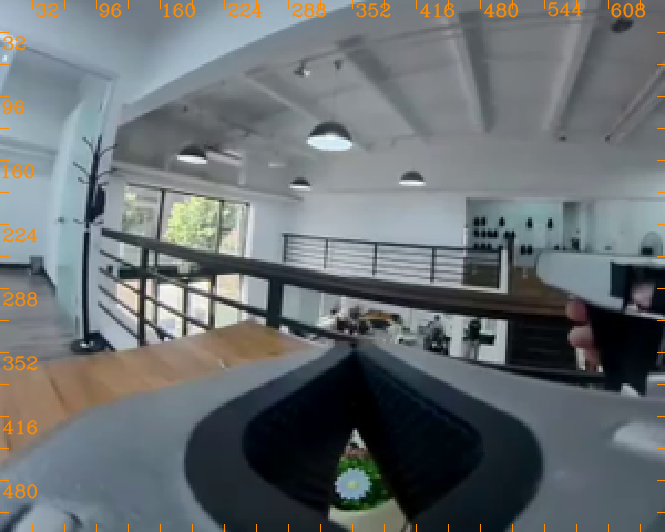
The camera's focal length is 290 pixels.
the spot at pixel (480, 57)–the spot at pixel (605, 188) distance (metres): 4.31
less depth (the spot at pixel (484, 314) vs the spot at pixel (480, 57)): spot at pixel (484, 314)
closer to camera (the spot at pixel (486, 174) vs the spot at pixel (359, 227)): spot at pixel (486, 174)
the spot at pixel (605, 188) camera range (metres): 4.64
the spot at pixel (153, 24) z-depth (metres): 2.09
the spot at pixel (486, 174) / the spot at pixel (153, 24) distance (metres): 6.54
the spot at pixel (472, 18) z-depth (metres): 2.01
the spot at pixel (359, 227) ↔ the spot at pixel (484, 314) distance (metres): 6.84
